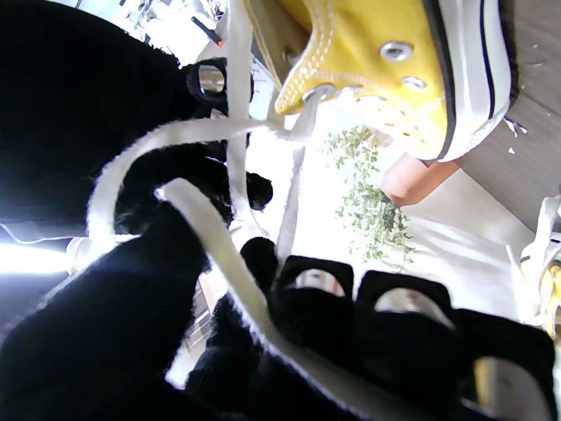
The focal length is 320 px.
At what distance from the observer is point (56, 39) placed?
13.4cm

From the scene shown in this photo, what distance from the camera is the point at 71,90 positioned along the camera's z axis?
13.4cm

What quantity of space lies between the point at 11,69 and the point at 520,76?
0.205 meters

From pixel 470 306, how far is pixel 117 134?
46.8cm

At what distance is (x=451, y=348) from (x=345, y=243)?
20.41 inches

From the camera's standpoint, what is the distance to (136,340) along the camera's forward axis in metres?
0.058

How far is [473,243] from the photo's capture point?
1.442ft

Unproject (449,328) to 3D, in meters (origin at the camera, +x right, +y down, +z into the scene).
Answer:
(0.034, 0.024, 0.061)

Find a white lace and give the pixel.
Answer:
(207, 234)

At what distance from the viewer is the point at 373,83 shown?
100 millimetres

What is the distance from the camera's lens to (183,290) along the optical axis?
0.069 metres

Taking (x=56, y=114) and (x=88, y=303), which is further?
(x=56, y=114)

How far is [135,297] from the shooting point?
6.3cm

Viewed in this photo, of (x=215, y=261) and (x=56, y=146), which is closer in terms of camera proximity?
(x=215, y=261)

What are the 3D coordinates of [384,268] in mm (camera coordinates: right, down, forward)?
(172, 96, 513)

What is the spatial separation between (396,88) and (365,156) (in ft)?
1.585

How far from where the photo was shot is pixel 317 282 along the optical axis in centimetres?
7.8
